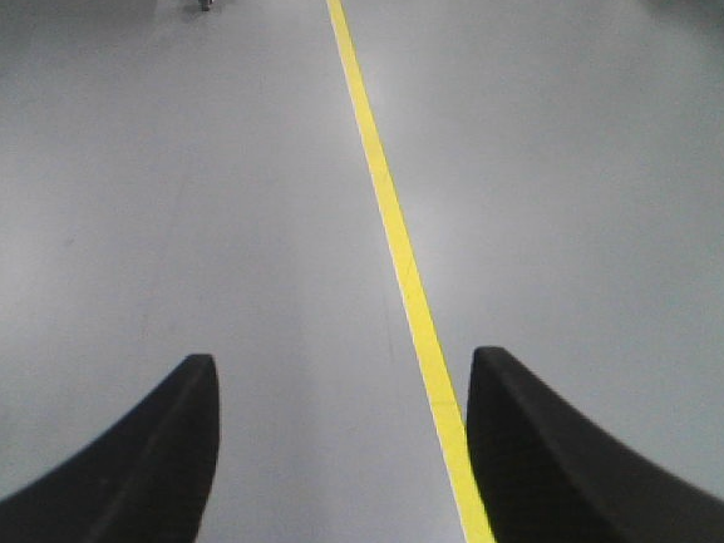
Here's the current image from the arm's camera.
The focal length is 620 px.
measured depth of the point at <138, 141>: 1.44 meters
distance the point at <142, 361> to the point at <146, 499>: 1.21 meters
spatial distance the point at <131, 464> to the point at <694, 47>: 3.09 meters
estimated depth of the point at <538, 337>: 1.30 meters
